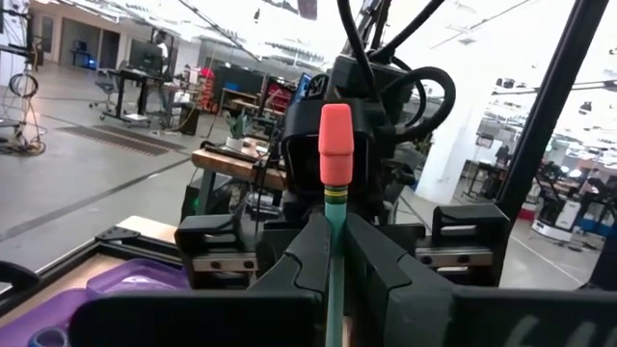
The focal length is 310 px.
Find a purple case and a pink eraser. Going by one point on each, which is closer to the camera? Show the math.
Purple case: at (50, 314), depth ≈ 40.4 cm
Pink eraser: at (335, 124), depth ≈ 9.4 cm
Compare the depths: 9.4 < 40.4
Closer to the camera: pink eraser
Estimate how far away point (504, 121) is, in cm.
470.2
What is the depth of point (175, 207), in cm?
290.1
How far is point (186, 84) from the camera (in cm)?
507.9
